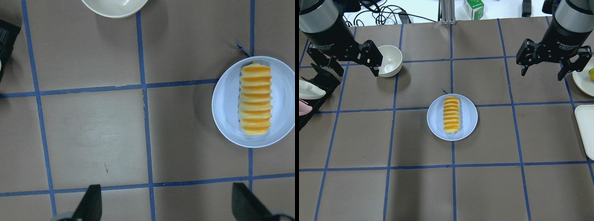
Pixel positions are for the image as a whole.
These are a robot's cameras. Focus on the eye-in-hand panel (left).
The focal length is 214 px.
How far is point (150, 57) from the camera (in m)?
0.470
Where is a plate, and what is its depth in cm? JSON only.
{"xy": [226, 106], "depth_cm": 48.7}
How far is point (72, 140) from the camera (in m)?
0.498
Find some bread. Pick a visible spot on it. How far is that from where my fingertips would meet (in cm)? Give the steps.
Where the fingertips would meet: at (165, 188), depth ≈ 16.0 cm
Bread: at (256, 106), depth ≈ 44.5 cm
Ahead = object depth - fingertip depth = 44.5 - 16.0 = 28.5 cm
Right of the fingertips ≈ 21.1 cm
Down from the fingertips ≈ -6.8 cm
Distance = sqrt(ahead^2 + right^2 + down^2) = sqrt(28.5^2 + 21.1^2 + (-6.8)^2) = 36.1 cm
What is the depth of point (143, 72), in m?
0.475
